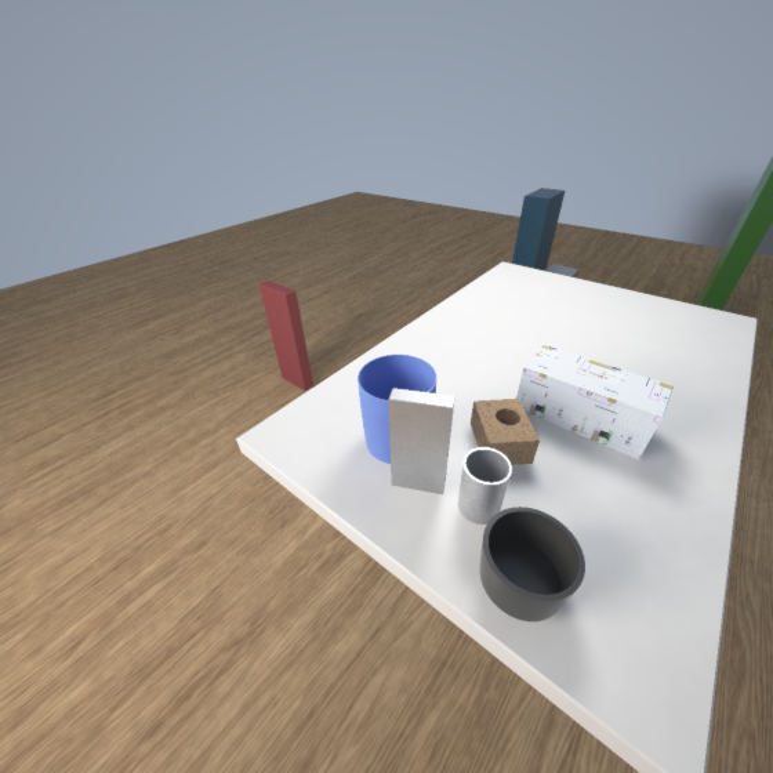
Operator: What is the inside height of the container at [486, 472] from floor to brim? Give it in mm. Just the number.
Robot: 65
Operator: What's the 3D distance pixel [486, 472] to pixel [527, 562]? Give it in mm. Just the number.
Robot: 92
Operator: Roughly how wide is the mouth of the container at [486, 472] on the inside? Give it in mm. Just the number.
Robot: 42
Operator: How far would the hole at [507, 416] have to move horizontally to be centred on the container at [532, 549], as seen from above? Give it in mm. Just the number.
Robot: 175
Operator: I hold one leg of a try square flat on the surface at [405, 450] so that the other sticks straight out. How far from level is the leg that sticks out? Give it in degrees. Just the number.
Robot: 0
